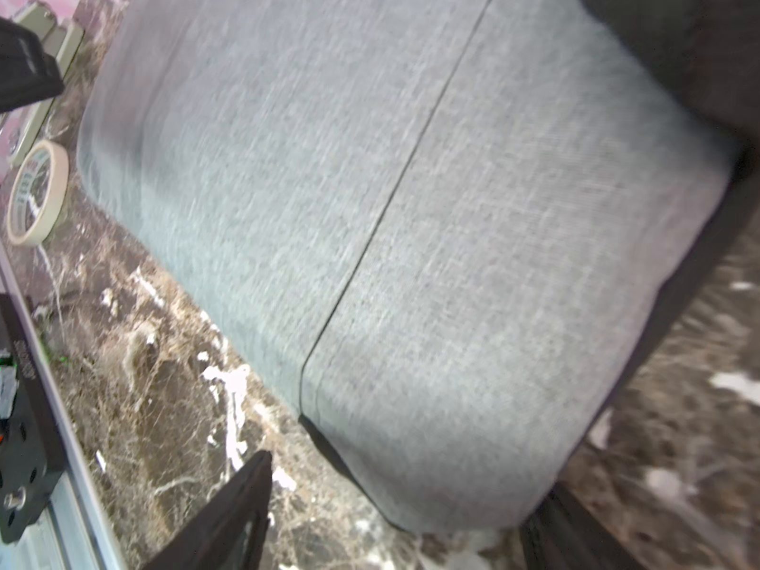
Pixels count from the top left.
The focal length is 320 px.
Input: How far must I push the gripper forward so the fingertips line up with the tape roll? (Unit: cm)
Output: 23.9 centimetres
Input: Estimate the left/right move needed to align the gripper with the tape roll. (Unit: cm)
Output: 33.5 centimetres to the left
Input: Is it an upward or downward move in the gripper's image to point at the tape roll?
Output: up
